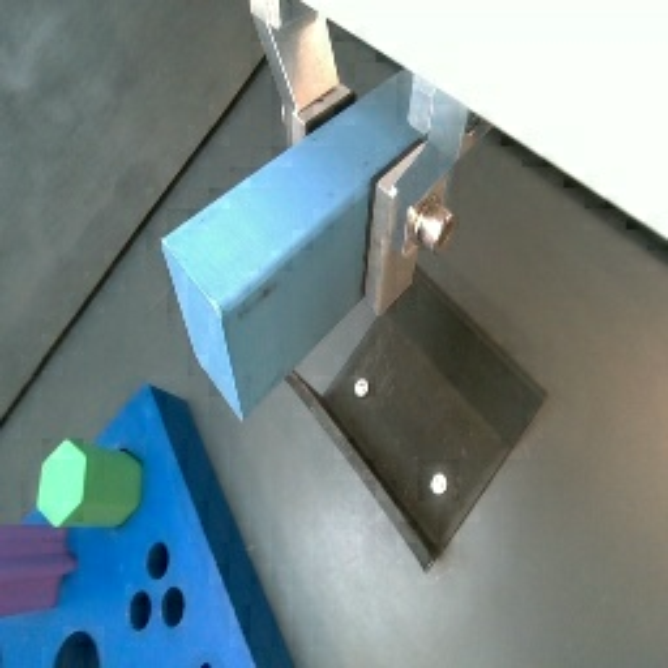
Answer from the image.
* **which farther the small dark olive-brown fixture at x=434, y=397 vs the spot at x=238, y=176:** The spot at x=238, y=176.
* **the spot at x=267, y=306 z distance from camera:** 11.5 cm.
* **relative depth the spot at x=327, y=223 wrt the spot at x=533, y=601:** -13.5 cm.
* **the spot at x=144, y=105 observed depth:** 40.6 cm.
